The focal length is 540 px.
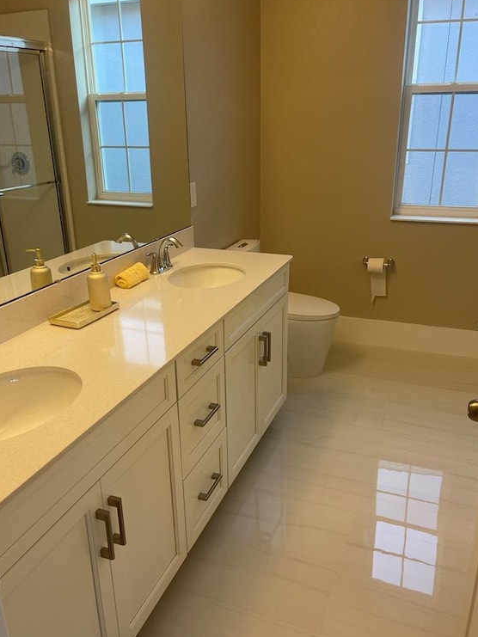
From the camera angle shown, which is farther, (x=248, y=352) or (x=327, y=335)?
(x=327, y=335)

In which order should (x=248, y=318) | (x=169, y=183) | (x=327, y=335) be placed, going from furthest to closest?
(x=327, y=335) → (x=169, y=183) → (x=248, y=318)

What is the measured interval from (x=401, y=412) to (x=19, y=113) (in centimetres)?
229

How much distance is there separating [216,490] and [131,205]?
1174 mm

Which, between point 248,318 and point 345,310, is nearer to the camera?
point 248,318

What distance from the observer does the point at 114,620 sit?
1.35 m

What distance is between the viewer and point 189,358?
162 centimetres

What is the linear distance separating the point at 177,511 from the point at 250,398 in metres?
0.69

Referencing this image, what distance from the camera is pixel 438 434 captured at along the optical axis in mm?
2682

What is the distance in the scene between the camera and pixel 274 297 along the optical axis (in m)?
2.38

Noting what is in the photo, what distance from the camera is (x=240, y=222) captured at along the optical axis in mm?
3406

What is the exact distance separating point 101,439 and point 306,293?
274cm

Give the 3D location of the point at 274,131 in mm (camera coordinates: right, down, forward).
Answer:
(234, -1225, 3535)

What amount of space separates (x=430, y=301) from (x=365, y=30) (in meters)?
1.69

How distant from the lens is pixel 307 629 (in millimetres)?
1670

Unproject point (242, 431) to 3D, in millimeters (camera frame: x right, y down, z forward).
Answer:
(12, 459, 2171)

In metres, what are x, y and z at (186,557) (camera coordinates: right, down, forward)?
(-0.18, 0.83, 1.85)

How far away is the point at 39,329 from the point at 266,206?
7.62 feet

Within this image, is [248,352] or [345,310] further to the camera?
[345,310]

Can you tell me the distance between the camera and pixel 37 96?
65.3 inches

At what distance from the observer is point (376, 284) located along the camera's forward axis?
3.59 m

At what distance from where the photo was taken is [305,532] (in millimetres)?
2059

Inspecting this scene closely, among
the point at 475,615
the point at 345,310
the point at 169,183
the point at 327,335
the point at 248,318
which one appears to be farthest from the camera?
the point at 345,310
